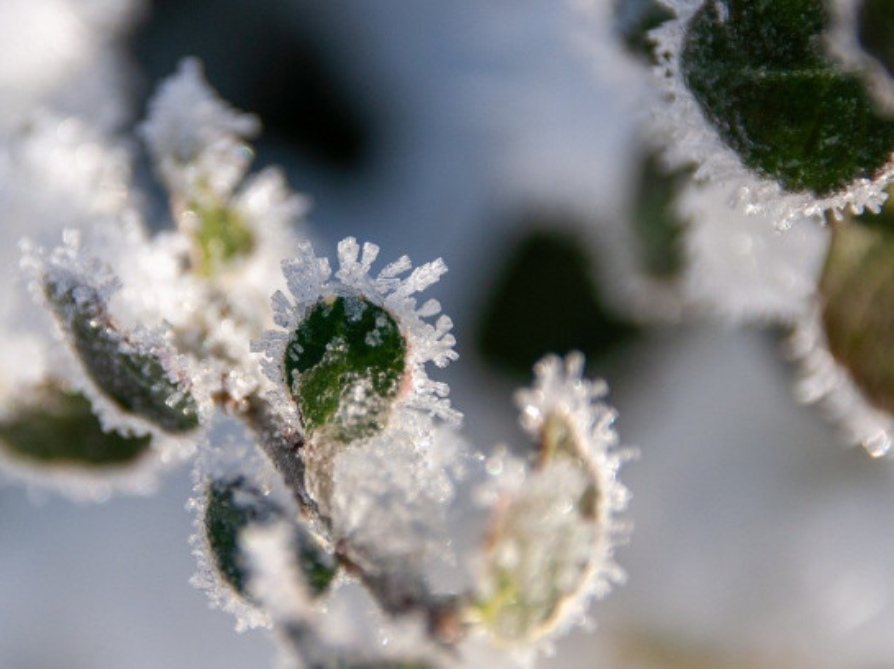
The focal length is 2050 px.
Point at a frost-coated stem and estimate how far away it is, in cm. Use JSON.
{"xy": [346, 550], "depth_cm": 14.0}
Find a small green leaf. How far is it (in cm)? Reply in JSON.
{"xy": [63, 433], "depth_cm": 17.2}
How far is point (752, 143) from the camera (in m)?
0.140
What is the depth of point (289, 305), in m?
0.136
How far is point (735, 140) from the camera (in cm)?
14.0
